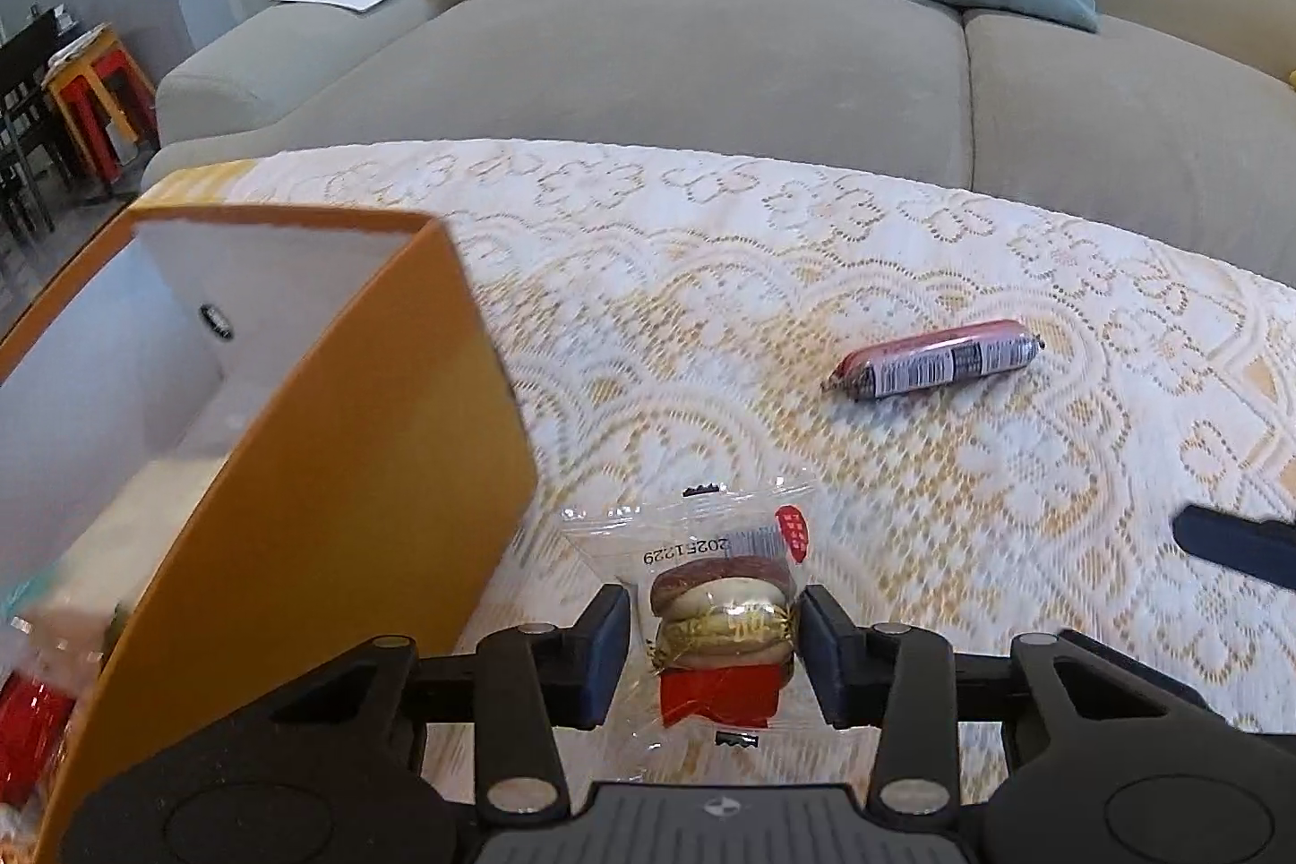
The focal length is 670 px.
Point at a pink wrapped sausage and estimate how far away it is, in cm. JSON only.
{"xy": [941, 359], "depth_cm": 24.4}
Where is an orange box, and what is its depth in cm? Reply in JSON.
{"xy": [313, 517], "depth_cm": 12.9}
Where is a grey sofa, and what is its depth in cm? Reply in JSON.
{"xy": [716, 68], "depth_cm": 47.5}
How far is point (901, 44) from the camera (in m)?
0.513
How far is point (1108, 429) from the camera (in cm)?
24.5
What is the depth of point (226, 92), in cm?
55.2
